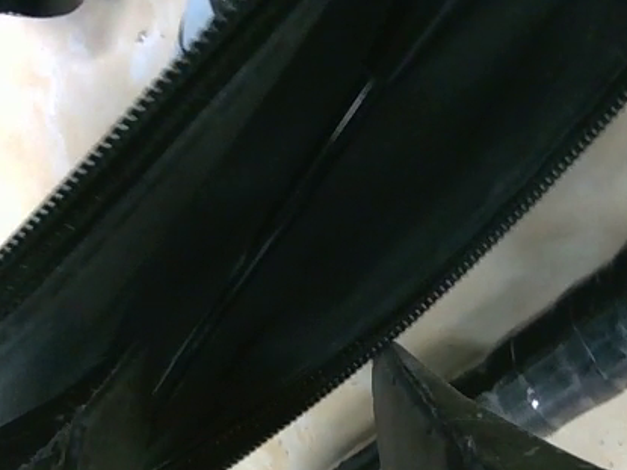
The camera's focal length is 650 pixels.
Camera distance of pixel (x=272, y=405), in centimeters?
17.2
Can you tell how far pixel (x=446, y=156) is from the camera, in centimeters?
14.8
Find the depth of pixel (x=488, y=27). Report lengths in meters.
0.135
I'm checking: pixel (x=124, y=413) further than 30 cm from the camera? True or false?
false
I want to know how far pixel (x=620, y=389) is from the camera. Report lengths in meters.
0.152
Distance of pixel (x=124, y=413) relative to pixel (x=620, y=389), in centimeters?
11.1
